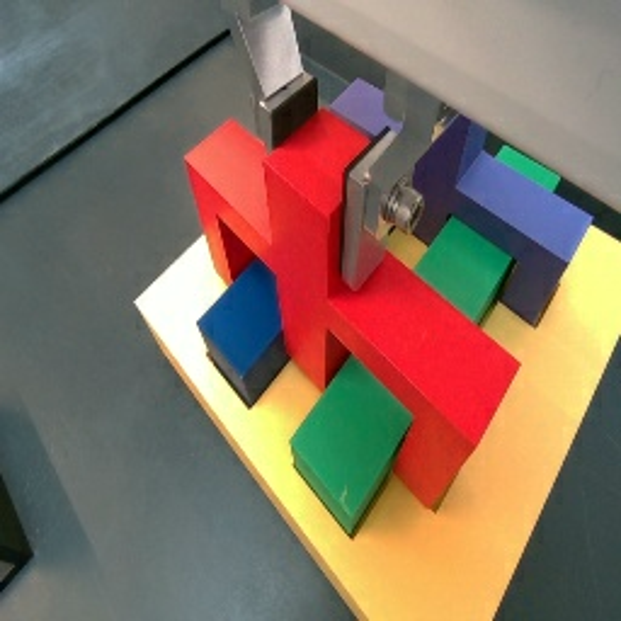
**Is the spot at (425, 115) further away from the camera than the spot at (253, 522)?
[A] No [B] Yes**
A

**How much distance separates the camera from the spot at (124, 246)?
[A] 0.119 m [B] 0.337 m [C] 0.200 m**
B

**Looking at this photo, what's the depth of the spot at (522, 559)?
[A] 0.330 m [B] 0.215 m**
B

**Quick check: how far is the spot at (386, 180) from the spot at (522, 559)?
[A] 0.321 m [B] 0.198 m**
B

**For this image, is the spot at (151, 280) less than 0.48 m away from the camera?
[A] Yes [B] No**
A

**Would you say the spot at (386, 180) lies more than 0.08 m from where the camera is?
[A] Yes [B] No**
A

**Compute the depth of the spot at (355, 466) in camera coordinates.
[A] 0.163 m [B] 0.093 m**
A

